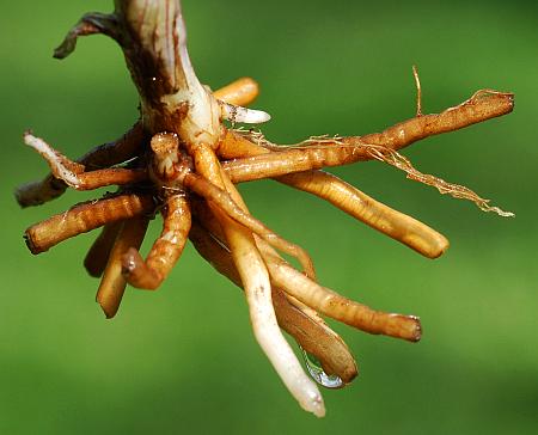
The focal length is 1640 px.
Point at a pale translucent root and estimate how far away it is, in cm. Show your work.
Location: (258, 292)
Edge pixels: (201, 148), (318, 416)
Size in the image = √((318 - 201)² + (416 - 148)²) = 292 px
Physical size ≈ 3.8 cm
Depth = focal length × physical size / size in the image = 1640 × 3.8 / 292 = 21.3 cm
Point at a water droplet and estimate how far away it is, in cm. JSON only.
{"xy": [321, 372], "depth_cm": 23.8}
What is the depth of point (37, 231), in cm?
22.2
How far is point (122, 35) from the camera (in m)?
0.199
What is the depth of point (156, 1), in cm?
19.4
